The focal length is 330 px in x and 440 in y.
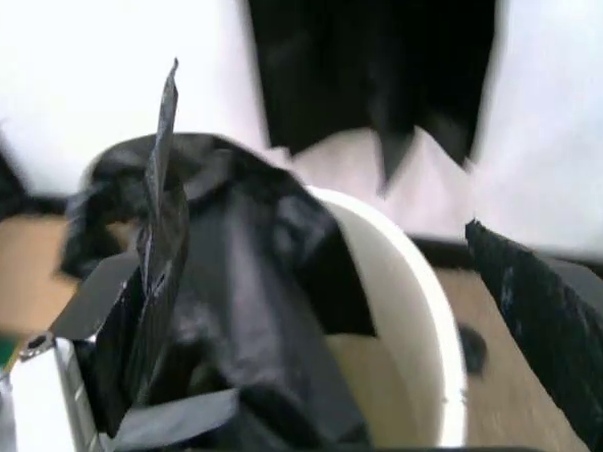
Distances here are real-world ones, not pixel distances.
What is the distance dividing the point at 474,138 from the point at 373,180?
170mm

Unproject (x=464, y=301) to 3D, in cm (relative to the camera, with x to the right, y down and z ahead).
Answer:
(27.1, 9.5, 55.3)

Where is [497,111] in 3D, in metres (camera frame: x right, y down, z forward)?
(0.254, -0.112, 0.434)

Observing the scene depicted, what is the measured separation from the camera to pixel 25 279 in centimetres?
58.0

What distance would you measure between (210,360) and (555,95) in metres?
0.46

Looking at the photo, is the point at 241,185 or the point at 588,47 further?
the point at 588,47

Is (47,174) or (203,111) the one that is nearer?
(203,111)

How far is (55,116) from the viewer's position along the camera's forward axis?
607 millimetres

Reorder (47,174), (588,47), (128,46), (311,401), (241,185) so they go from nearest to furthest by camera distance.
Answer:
(311,401), (241,185), (588,47), (128,46), (47,174)

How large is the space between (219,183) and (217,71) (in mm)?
283

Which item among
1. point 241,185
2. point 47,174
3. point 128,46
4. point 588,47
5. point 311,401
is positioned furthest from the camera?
point 47,174

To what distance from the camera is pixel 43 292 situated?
56.2 centimetres

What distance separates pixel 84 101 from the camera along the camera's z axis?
57.4cm

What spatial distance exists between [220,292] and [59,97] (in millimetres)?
566

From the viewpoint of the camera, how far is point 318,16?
36.7cm

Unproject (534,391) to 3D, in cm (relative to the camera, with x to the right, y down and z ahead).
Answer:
(32.6, 17.4, 46.7)

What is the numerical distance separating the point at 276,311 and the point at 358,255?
0.470 feet

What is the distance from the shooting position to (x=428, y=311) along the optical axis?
252 mm

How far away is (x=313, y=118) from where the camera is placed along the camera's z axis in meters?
0.44

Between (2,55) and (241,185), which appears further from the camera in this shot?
(2,55)

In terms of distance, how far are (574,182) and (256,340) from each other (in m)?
0.49

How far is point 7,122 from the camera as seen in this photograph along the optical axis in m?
0.64

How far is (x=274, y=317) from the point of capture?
21.2 centimetres
